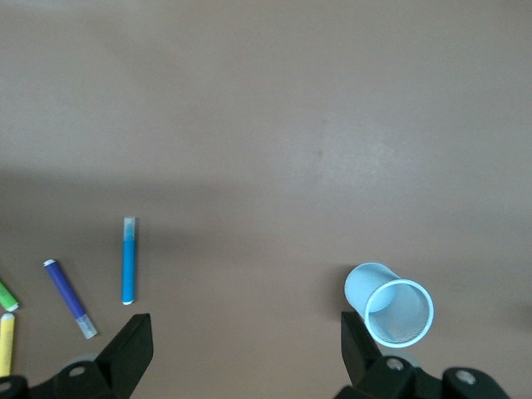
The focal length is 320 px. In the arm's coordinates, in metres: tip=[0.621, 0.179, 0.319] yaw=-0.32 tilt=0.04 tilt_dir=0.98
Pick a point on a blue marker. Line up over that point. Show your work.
Blue marker: pixel (128, 261)
Going straight down, the gripper lands at: (256, 223)
Offset right in the image ≈ -0.190 m
Offset up in the image ≈ -0.052 m
Image right, in the arm's axes = (cos(yaw), sin(yaw)) = (cos(-0.32), sin(-0.32)) = (0.949, -0.315)
Image up, in the arm's axes = (-sin(yaw), cos(yaw)) = (0.315, 0.949)
Move = offset right * image right + offset up * image up = -0.190 * (0.949, -0.315) + (-0.052) * (0.315, 0.949) = (-0.197, 0.011) m
New position = tip + move = (0.621, 0.179) + (-0.197, 0.011) = (0.424, 0.190) m
Distance to move = sqrt((-0.197)^2 + 0.011^2) = 0.197 m
Already lined up (within 0.02 m)? 0.197 >= 0.02, so no
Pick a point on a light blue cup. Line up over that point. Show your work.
Light blue cup: pixel (394, 305)
Going straight down, the gripper lands at: (256, 223)
Offset right in the image ≈ 0.209 m
Offset up in the image ≈ -0.128 m
Image right, in the arm's axes = (cos(yaw), sin(yaw)) = (cos(-0.32), sin(-0.32)) = (0.949, -0.315)
Image up, in the arm's axes = (-sin(yaw), cos(yaw)) = (0.315, 0.949)
Move = offset right * image right + offset up * image up = 0.209 * (0.949, -0.315) + (-0.128) * (0.315, 0.949) = (0.158, -0.187) m
New position = tip + move = (0.621, 0.179) + (0.158, -0.187) = (0.779, -0.008) m
Distance to move = sqrt(0.158^2 + (-0.187)^2) = 0.245 m
Already lined up (within 0.02 m)? 0.245 >= 0.02, so no
